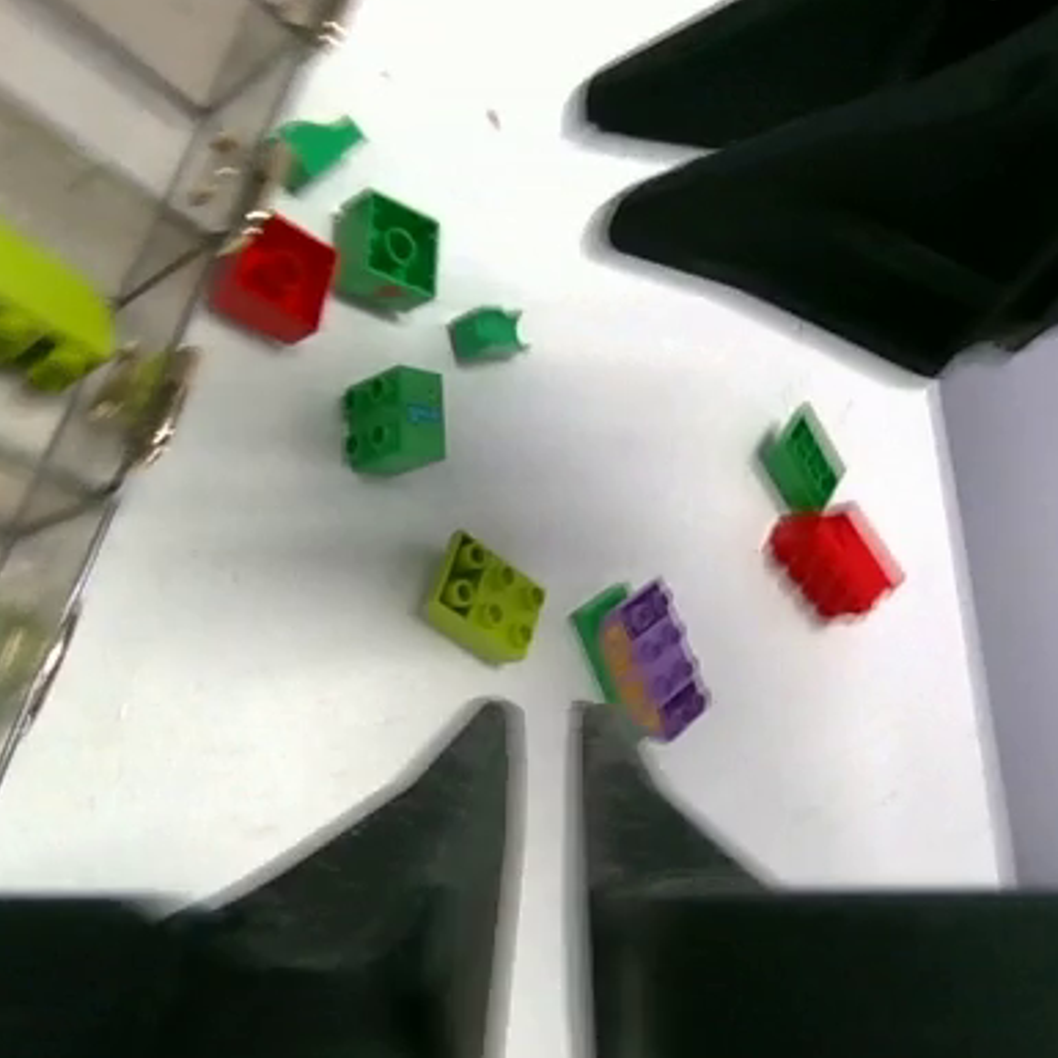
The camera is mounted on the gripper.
Operator: Looking at a see-through print of this image from the printed side, is the purple brick at (655, 655) to the left or right of the lime-yellow brick at (482, 594)?
Robot: right
Operator: Suppose the lime-yellow brick at (482, 594) gets packed so it sits right over the purple brick at (655, 655). In the photo, does the lime-yellow brick at (482, 594) move right or left?
Robot: right
